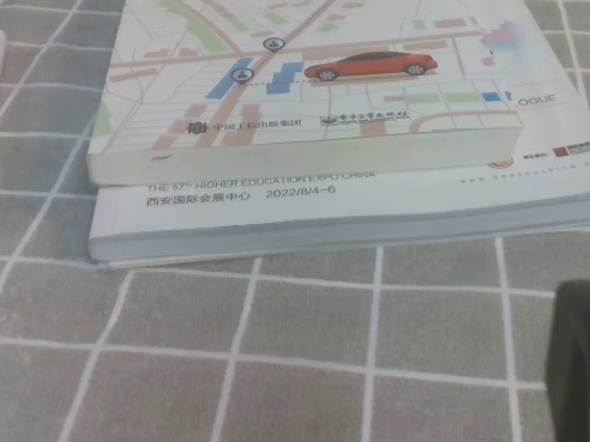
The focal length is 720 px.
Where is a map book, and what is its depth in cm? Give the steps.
Pixel: (327, 65)
Endpoints: (114, 47), (524, 32)
Size in pixels = √((524 - 114)² + (47 - 32)²) = 410 px
True size ≈ 20.2 cm
Depth = focal length · true size / size in pixels = 720 · 20.2 / 410 = 35.5 cm
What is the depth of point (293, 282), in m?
0.280
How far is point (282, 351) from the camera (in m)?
0.257
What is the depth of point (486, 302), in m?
0.272
